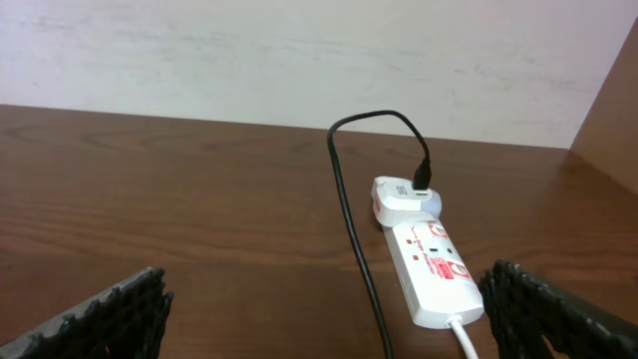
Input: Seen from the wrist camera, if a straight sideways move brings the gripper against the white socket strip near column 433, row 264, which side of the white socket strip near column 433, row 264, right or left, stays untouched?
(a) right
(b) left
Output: (a) right
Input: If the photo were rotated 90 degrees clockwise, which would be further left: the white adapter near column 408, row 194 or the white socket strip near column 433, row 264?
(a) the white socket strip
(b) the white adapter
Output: (a) the white socket strip
